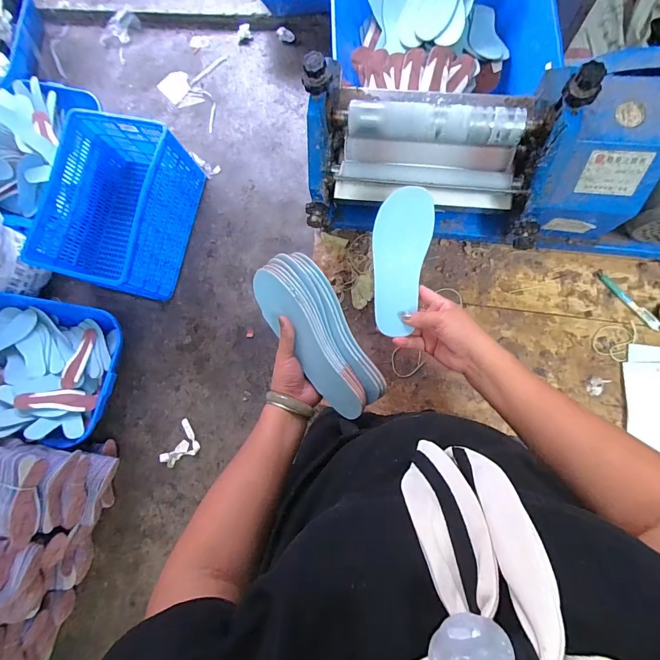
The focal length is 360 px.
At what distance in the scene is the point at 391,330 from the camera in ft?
1.632

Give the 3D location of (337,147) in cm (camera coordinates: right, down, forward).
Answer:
(1.4, -32.1, 63.5)

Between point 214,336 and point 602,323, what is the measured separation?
1240mm

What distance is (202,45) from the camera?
163.5cm

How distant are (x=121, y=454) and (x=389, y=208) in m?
1.440

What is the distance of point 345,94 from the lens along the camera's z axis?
2.101 feet

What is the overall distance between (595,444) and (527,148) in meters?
0.474

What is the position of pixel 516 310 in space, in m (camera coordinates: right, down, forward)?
(0.350, -0.036, 0.680)

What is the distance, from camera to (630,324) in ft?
2.135

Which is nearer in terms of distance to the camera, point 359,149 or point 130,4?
point 359,149

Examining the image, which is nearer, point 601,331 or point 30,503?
point 601,331

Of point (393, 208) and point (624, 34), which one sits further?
point (624, 34)

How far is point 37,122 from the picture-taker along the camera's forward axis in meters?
1.486

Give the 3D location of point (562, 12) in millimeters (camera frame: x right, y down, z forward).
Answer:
(603, -822, 939)

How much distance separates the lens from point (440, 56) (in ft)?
2.868

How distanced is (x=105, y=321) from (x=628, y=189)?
1.564 metres

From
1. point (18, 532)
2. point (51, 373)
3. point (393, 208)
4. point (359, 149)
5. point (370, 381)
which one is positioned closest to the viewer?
point (370, 381)

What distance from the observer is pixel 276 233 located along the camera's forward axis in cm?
150.3

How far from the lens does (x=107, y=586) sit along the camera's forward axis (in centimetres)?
138.7

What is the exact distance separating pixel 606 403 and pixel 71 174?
1794 millimetres

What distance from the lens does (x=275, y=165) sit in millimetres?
1518

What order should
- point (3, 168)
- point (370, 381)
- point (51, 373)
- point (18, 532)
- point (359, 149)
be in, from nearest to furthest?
point (370, 381) → point (359, 149) → point (18, 532) → point (51, 373) → point (3, 168)

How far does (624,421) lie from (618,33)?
1176 mm
